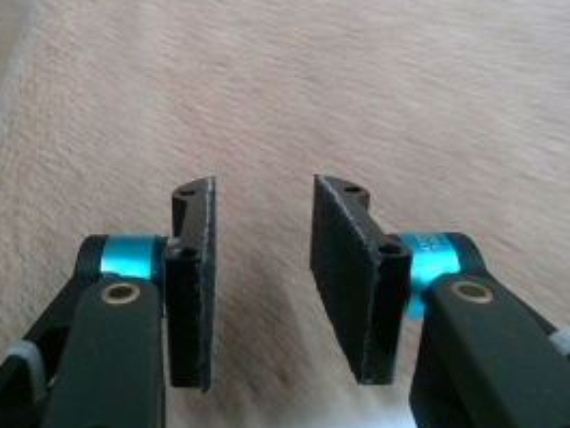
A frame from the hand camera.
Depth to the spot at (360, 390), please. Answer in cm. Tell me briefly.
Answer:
Its depth is about 10.9 cm.
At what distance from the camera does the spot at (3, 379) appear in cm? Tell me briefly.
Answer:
Approximately 5.6 cm.
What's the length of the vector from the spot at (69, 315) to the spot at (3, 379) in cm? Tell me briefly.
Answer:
roughly 1.5 cm
